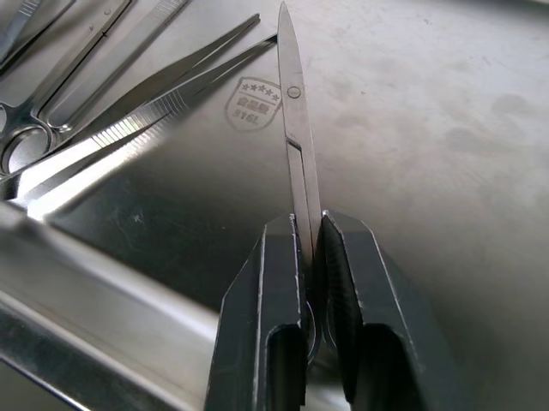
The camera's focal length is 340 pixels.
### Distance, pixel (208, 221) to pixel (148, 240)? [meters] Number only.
0.020

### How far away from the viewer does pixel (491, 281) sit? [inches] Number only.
3.9

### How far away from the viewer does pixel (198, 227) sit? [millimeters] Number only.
106

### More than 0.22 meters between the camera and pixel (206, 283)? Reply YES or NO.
NO.

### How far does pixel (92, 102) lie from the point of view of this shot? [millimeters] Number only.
133

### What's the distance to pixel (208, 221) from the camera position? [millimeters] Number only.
106

